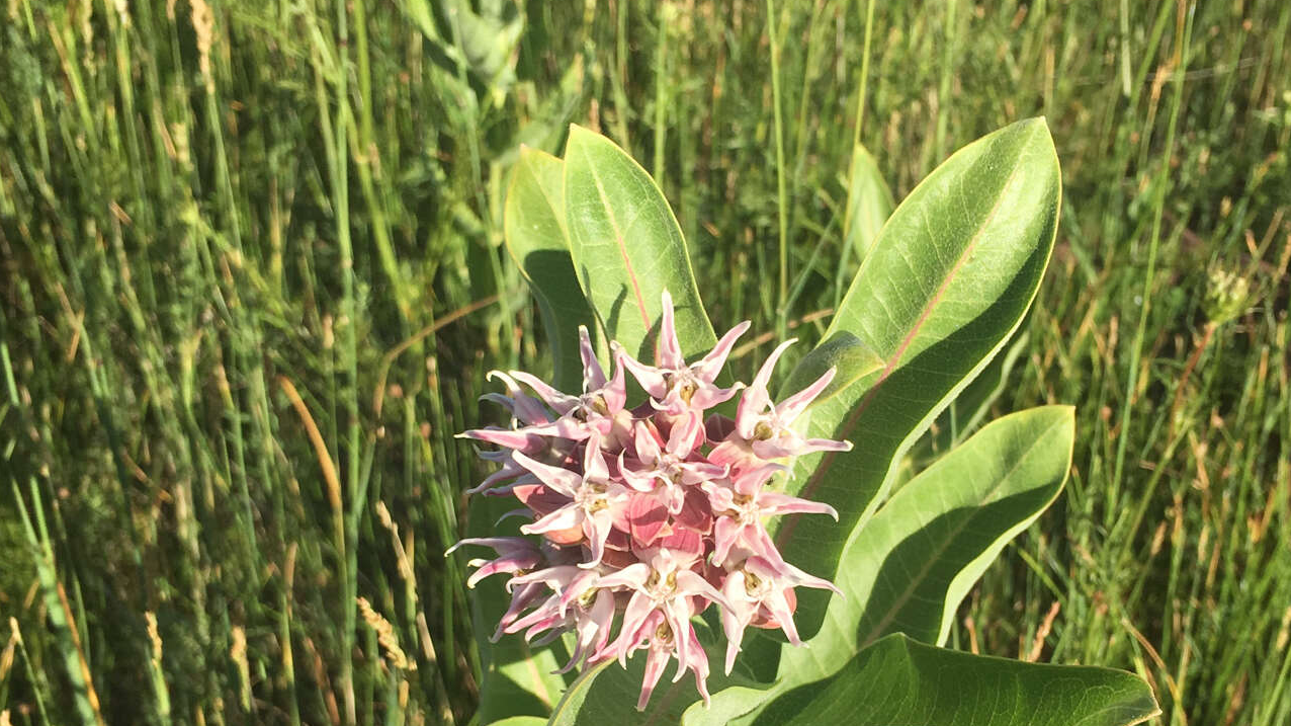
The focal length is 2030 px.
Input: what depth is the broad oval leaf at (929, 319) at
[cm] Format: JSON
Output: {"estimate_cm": 43.2}
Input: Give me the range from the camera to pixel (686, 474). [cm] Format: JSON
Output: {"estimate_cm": 37.8}
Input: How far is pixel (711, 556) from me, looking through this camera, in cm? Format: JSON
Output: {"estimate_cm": 38.5}
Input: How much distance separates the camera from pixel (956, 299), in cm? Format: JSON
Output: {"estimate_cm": 43.1}
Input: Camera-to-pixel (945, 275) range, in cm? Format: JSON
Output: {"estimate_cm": 43.0}
